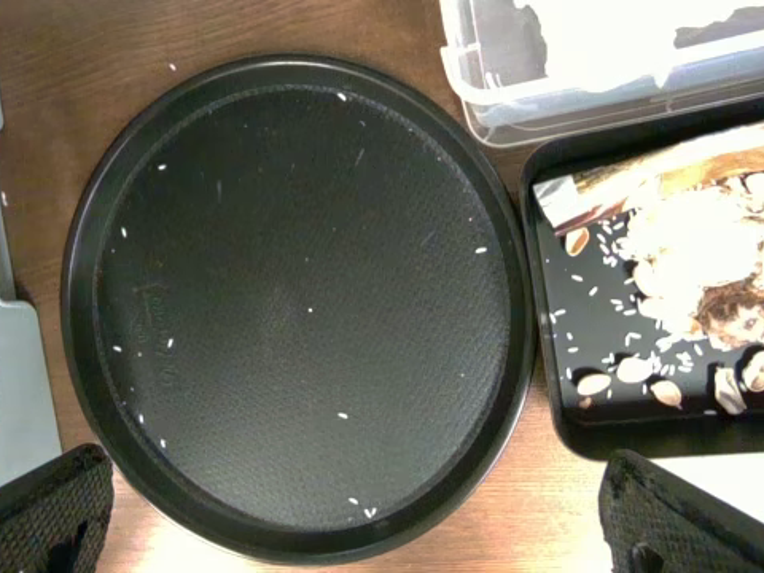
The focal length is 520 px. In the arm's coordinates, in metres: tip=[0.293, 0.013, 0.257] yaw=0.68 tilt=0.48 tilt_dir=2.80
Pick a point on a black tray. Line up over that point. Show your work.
Black tray: at (624, 420)
Going straight down, the gripper lands at: (457, 328)
Offset right in the image ~ 0.103 m
Offset up in the image ~ -0.055 m
Image right, in the arm's axes = (cos(yaw), sin(yaw)) = (cos(0.68), sin(0.68)) = (0.778, 0.629)
Image up, in the arm's axes = (-sin(yaw), cos(yaw)) = (-0.629, 0.778)
Move = offset right * image right + offset up * image up = 0.103 * (0.778, 0.629) + (-0.055) * (-0.629, 0.778) = (0.115, 0.022) m
Goal = tip + move = (0.293, 0.013) + (0.115, 0.022) = (0.408, 0.035) m
Length of the move = sqrt(0.115**2 + 0.022**2) = 0.117 m
Lined up already (within 0.02 m)? 0.117 >= 0.02, so no
